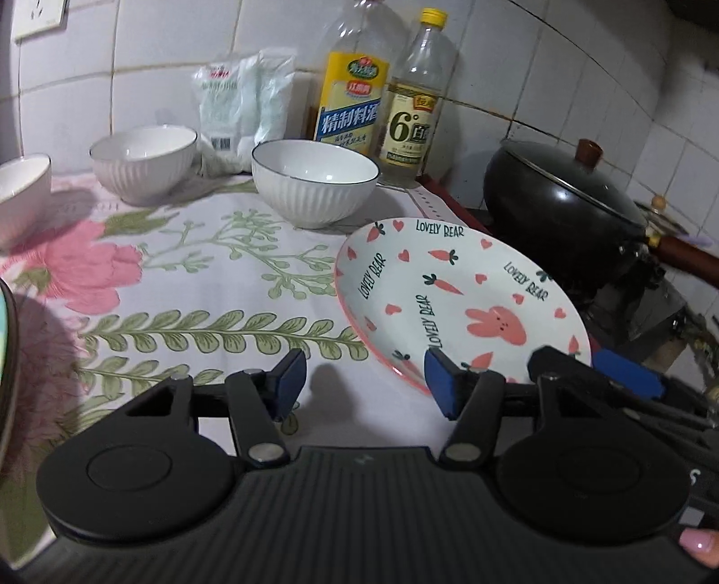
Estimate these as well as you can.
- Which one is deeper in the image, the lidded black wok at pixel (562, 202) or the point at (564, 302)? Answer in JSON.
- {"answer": "lidded black wok at pixel (562, 202)"}
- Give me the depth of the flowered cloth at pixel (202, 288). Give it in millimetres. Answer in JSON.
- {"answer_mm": 214}
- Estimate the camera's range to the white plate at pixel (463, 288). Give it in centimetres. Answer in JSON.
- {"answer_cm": 27.2}
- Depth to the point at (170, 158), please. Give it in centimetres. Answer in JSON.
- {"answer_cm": 25.0}
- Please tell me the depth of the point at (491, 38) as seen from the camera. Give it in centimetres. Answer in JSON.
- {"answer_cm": 38.4}
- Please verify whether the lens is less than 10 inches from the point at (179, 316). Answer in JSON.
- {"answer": true}
